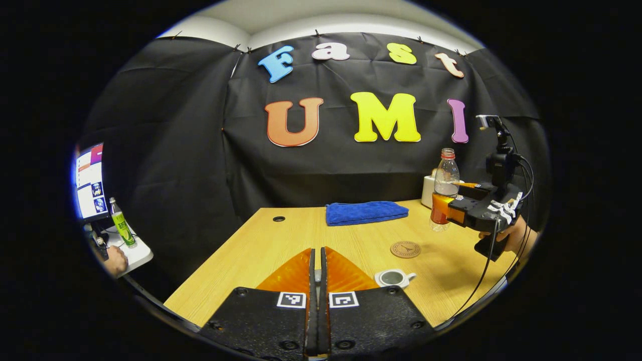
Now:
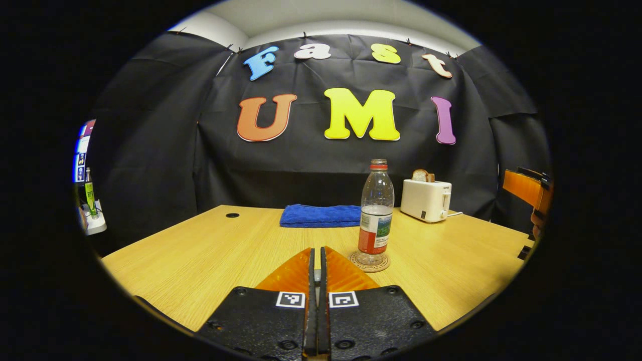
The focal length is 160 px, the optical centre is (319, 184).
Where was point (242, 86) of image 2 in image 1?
[262, 89]
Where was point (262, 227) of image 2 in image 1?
[313, 228]
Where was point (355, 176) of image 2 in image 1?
[384, 175]
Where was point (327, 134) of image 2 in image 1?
[357, 138]
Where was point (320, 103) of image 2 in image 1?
[347, 107]
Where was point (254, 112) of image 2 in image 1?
[282, 117]
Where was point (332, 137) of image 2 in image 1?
[361, 140]
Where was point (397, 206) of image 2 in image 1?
[419, 200]
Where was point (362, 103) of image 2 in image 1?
[386, 107]
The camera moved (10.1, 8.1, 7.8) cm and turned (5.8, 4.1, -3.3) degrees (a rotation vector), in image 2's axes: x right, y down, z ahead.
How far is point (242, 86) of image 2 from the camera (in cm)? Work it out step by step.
Match in image 1: (262, 89)
Lens distortion: too large to triangulate
Estimated depth ≈ 67.8 cm
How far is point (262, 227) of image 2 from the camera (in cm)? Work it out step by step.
Match in image 1: (313, 228)
Lens distortion: too large to triangulate
Estimated depth ≈ 44.3 cm
